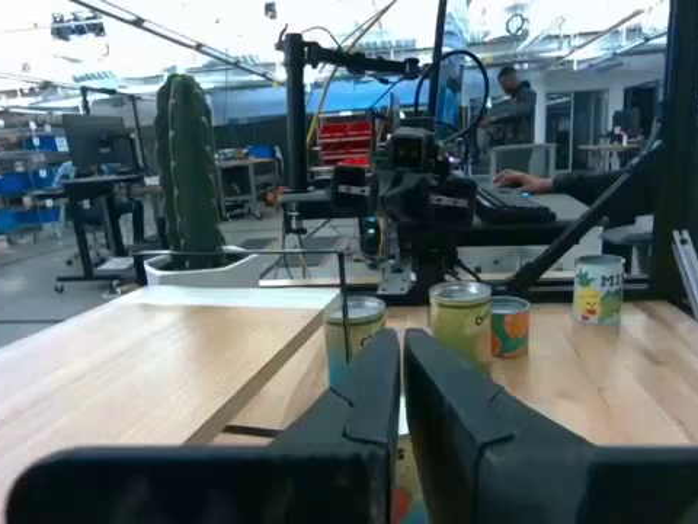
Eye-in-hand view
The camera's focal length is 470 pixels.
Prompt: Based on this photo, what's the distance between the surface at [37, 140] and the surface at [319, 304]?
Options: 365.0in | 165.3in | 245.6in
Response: 245.6in

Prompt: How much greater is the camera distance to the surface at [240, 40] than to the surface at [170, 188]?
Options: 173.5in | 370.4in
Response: 173.5in

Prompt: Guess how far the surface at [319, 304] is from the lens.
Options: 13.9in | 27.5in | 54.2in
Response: 13.9in

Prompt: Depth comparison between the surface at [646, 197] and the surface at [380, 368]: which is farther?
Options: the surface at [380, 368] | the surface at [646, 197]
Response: the surface at [646, 197]

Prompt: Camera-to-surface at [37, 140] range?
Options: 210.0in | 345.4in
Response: 210.0in

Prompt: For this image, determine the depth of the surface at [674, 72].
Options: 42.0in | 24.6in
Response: 24.6in

